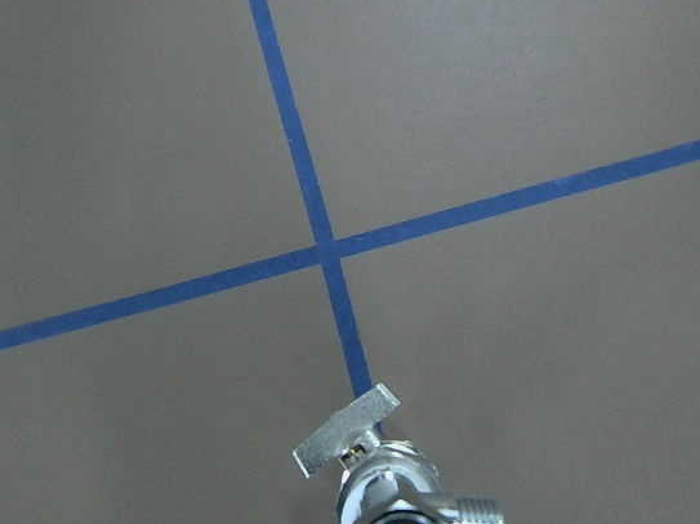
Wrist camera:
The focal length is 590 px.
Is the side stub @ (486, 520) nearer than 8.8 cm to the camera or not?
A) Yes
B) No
B)
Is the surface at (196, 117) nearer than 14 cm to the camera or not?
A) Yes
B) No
B)
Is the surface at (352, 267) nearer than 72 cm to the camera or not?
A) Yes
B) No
A)
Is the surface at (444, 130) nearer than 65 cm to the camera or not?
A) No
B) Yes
B)
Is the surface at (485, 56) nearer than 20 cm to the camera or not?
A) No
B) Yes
A)
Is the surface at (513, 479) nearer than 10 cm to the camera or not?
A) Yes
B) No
B)
